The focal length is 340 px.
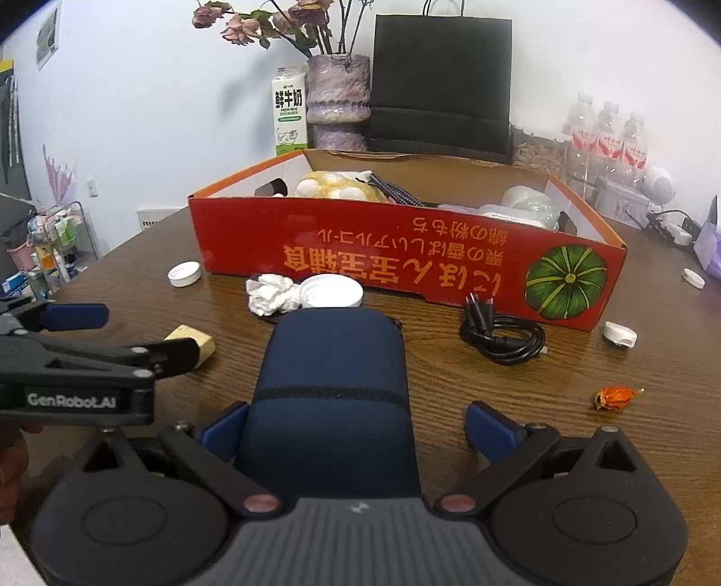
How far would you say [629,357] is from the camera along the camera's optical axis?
0.187 m

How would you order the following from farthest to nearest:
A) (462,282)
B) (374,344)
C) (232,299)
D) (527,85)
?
(527,85)
(232,299)
(462,282)
(374,344)

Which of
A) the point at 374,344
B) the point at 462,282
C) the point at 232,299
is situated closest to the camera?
the point at 374,344

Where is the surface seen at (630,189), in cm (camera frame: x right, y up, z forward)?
(49.5, 25.0, 42.9)

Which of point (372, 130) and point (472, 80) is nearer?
point (472, 80)

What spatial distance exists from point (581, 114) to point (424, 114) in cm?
31.9

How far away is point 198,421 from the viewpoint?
156 millimetres

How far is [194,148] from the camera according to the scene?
2.695ft

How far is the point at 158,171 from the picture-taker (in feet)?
2.991

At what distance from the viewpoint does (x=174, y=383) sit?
6.92 inches

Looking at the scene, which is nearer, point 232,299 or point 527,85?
point 232,299

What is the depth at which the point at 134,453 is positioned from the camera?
0.213 ft

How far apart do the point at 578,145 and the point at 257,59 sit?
29.85 inches

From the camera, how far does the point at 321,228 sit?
21.7 centimetres

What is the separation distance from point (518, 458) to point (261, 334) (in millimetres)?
176

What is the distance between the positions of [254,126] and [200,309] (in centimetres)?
72.5

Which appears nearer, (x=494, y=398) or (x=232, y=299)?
(x=494, y=398)

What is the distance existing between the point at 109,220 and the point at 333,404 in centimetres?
162.0

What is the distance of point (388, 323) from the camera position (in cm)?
18.0

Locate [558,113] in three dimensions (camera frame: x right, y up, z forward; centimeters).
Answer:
(39.6, 42.7, 48.8)

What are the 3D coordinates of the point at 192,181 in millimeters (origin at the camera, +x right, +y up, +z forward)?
(-536, 457, 898)

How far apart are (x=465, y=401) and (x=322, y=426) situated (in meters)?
0.082

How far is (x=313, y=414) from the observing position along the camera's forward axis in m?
0.128
